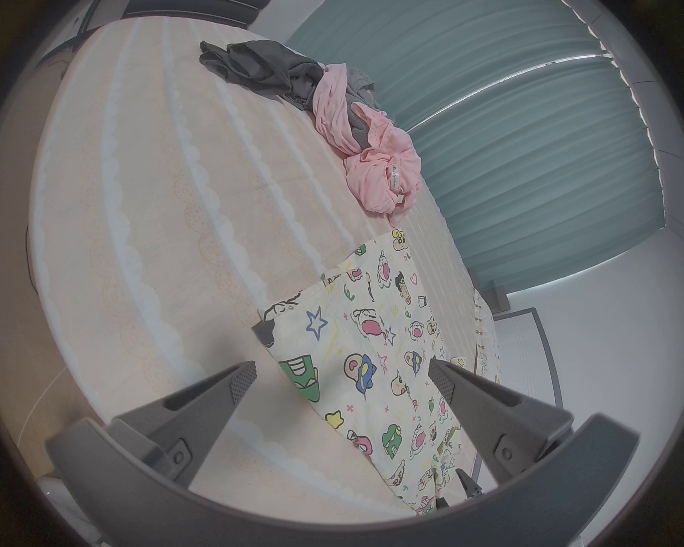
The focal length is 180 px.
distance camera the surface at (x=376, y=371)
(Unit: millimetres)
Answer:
about 202 millimetres
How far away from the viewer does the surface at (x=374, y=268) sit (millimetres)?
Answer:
about 282 millimetres
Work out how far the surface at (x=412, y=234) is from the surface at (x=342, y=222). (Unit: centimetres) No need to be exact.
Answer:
about 29 centimetres
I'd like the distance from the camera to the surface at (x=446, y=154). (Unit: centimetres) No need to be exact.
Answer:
about 111 centimetres
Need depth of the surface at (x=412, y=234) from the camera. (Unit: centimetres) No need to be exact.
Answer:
about 48 centimetres
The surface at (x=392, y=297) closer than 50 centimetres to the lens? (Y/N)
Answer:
Y
